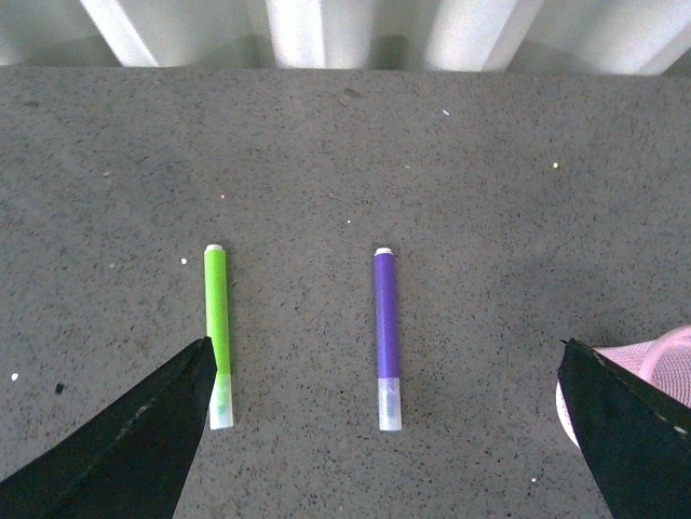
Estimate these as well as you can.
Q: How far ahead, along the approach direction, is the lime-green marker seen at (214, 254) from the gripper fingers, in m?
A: Around 0.208 metres.
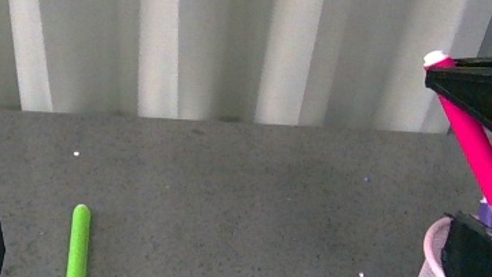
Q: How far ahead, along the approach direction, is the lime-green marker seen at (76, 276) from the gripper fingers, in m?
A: Around 0.238 metres.
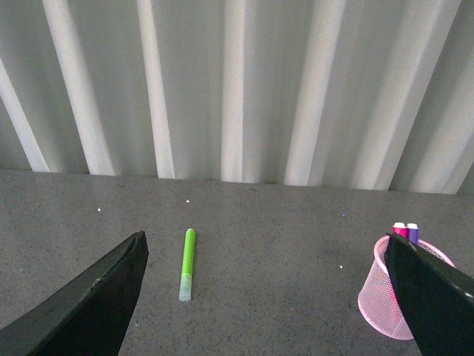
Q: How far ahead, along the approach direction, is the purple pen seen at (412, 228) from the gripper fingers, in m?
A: Around 0.212 metres.
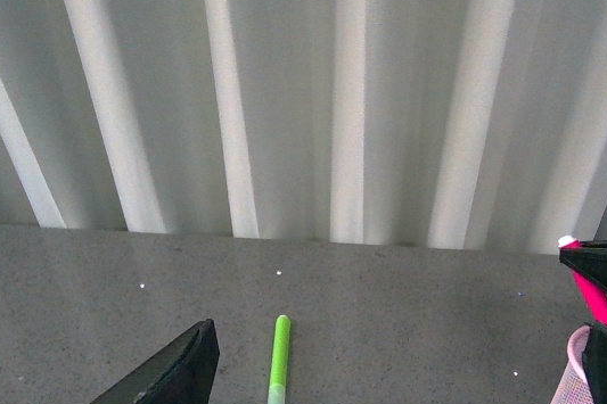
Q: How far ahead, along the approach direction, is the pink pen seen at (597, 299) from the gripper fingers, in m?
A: Around 0.178 metres.
